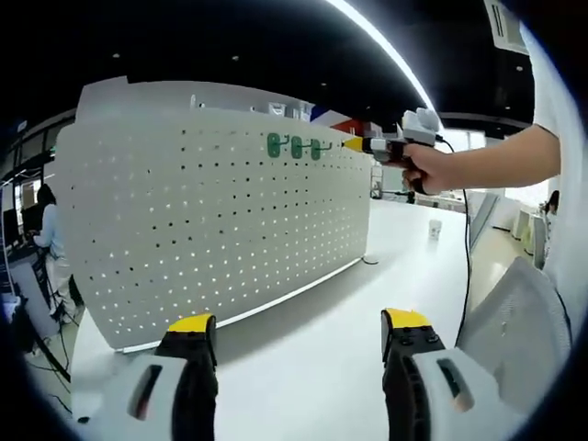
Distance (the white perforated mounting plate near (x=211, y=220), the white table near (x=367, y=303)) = 14 inches
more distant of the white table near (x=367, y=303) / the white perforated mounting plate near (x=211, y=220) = the white table
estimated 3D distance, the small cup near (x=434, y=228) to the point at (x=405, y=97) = 159 inches
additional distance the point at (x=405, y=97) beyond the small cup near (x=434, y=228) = 92 inches
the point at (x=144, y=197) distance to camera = 8 inches
